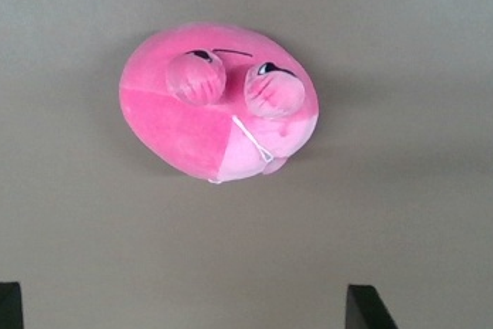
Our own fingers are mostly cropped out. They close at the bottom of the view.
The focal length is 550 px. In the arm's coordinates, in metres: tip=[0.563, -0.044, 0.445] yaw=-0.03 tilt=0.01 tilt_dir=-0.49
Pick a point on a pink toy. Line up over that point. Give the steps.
Pink toy: pixel (218, 99)
Where the gripper would land: (204, 147)
Offset right in the picture ≈ 0.013 m
Offset up in the picture ≈ 0.042 m
Picture right, in the arm's axes = (cos(yaw), sin(yaw)) = (cos(-0.03), sin(-0.03)) = (1.000, -0.030)
Picture up, in the arm's axes = (-sin(yaw), cos(yaw)) = (0.030, 1.000)
Move = offset right × picture right + offset up × picture up = 0.013 × (1.000, -0.030) + 0.042 × (0.030, 1.000) = (0.014, 0.042) m
Goal = tip + move = (0.563, -0.044) + (0.014, 0.042) = (0.577, -0.002) m
Distance to move = √(0.014² + 0.042²) = 0.044 m
Lined up to begin with (within 0.02 m)? 0.044 ≥ 0.02, so no
